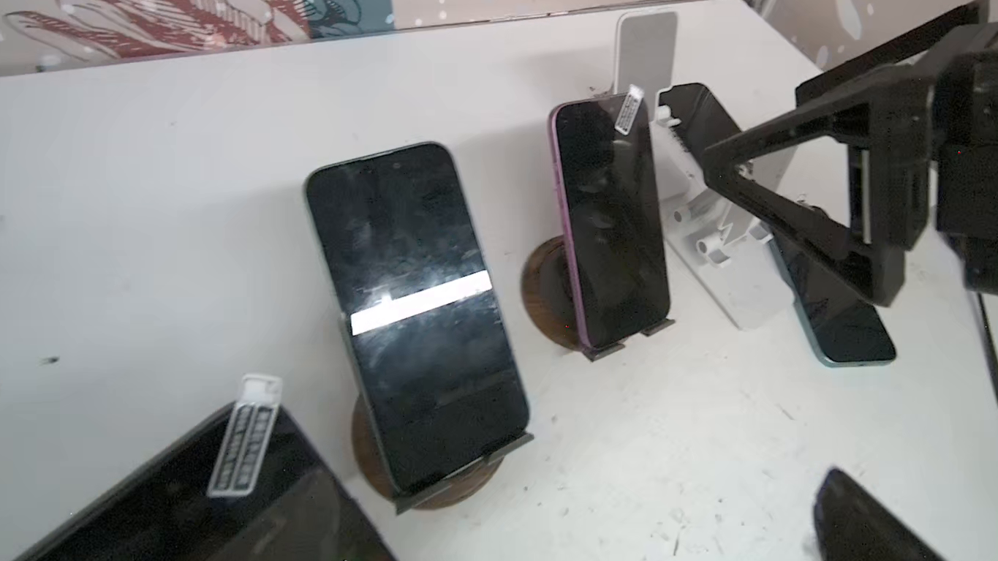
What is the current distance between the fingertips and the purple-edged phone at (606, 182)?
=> I'd put it at 22.3 cm.
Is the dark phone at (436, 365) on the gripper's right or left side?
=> It's left for the dark phone at (436, 365).
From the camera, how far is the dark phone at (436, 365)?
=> Around 23.5 cm.
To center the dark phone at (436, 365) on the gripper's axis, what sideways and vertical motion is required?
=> Shift 6.2 cm left and 8.0 cm down.
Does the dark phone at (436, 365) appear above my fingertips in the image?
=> Yes.
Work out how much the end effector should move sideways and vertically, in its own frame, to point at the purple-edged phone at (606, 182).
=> Go 2.5 cm right and 3.5 cm down.
